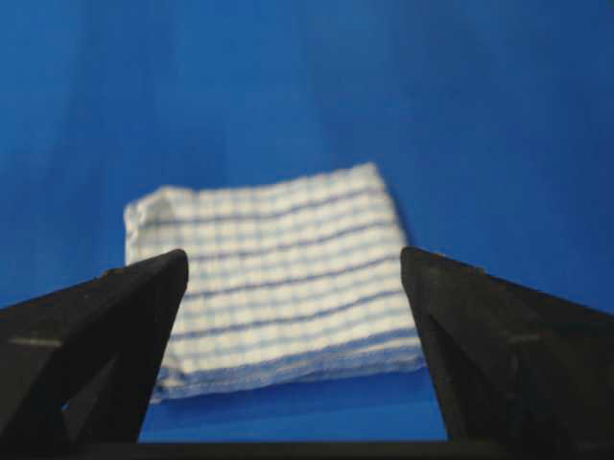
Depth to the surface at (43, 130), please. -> That's 47.3 cm.
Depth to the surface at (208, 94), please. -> That's 50.1 cm.
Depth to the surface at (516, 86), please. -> That's 51.5 cm.
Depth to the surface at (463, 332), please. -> That's 10.9 cm.
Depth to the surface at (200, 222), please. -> That's 39.6 cm.
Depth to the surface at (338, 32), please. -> That's 55.5 cm.
